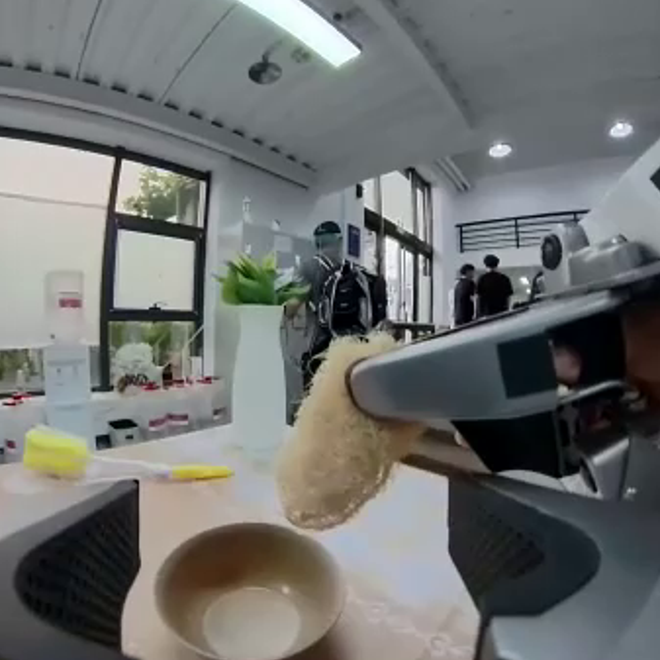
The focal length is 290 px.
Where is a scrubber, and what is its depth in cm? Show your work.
Pixel: (331, 429)
Edges: (300, 409), (409, 455)
Span in the image = sqrt((409 - 300)^2 + (455 - 409)^2) = 118 px
Real span ≈ 5.5 cm
Distance = focal length * real span / span in the image = 290 * 5.5 / 118 = 13.5 cm
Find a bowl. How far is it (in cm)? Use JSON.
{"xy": [253, 592], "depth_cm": 18.0}
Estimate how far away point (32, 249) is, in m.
1.889
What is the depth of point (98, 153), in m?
2.141
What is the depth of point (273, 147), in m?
2.939
